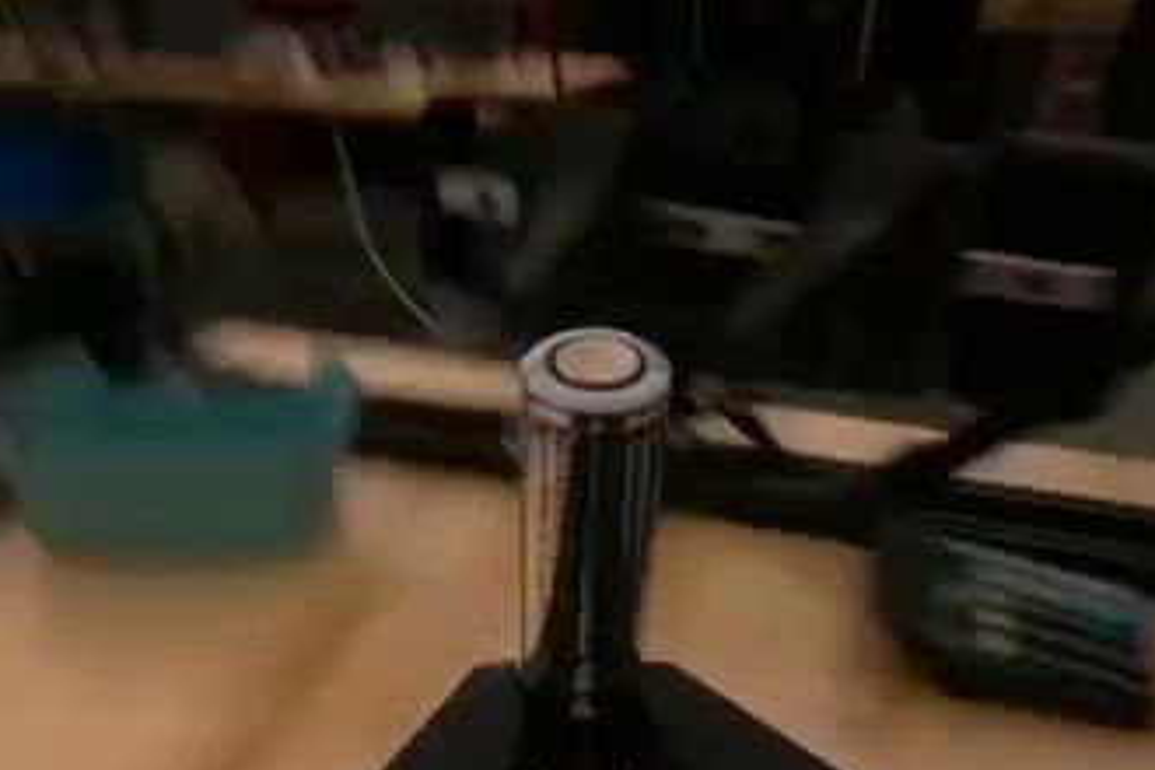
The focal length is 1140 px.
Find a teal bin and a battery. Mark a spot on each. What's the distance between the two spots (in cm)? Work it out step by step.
Teal bin: pixel (169, 467), depth ≈ 62.8 cm
Battery: pixel (596, 372), depth ≈ 9.2 cm
Difference across the image ≈ 16.9 cm
Depth difference = 62.8 - 9.2 = 53.6 cm
Distance = √(difference across the image² + depth difference²) = √(16.9² + 53.6²) = 56.2 cm
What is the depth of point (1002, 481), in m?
0.73
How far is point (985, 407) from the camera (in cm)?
26.0
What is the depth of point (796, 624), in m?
0.61
